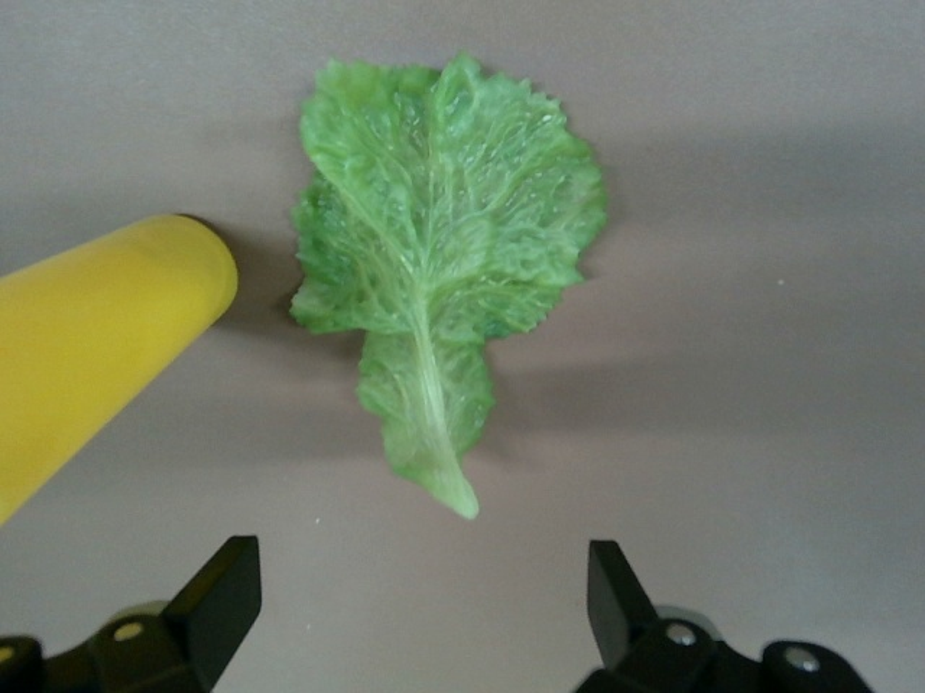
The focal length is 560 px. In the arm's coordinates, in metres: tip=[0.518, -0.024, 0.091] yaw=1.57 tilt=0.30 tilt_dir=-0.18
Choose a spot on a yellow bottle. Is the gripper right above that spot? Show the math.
Yellow bottle: pixel (94, 347)
Going straight down, the gripper lands at: (445, 436)
Offset right in the picture: about -0.087 m
Offset up in the picture: about 0.063 m
Picture right, in the arm's axes = (cos(yaw), sin(yaw)) = (cos(1.57), sin(1.57)) = (0.001, 1.000)
Picture up, in the arm's axes = (-sin(yaw), cos(yaw)) = (-1.000, 0.001)
Move = offset right * picture right + offset up * picture up = -0.087 * (0.001, 1.000) + 0.063 * (-1.000, 0.001) = (-0.063, -0.087) m
Goal = tip + move = (0.518, -0.024) + (-0.063, -0.087) = (0.455, -0.111) m
Distance to move = sqrt((-0.063)^2 + (-0.087)^2) = 0.107 m
Lined up (within 0.02 m)? 0.107 >= 0.02, so no
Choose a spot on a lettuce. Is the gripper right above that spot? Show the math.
Lettuce: pixel (441, 303)
Going straight down, the gripper lands at: (445, 436)
Offset right in the picture: about -0.001 m
Offset up in the picture: about 0.049 m
Picture right, in the arm's axes = (cos(yaw), sin(yaw)) = (cos(1.57), sin(1.57)) = (0.001, 1.000)
Picture up, in the arm's axes = (-sin(yaw), cos(yaw)) = (-1.000, 0.001)
Move = offset right * picture right + offset up * picture up = -0.001 * (0.001, 1.000) + 0.049 * (-1.000, 0.001) = (-0.049, -0.001) m
Goal = tip + move = (0.518, -0.024) + (-0.049, -0.001) = (0.469, -0.025) m
Distance to move = sqrt((-0.049)^2 + (-0.001)^2) = 0.049 m
Lined up (within 0.02 m)? 0.049 >= 0.02, so no
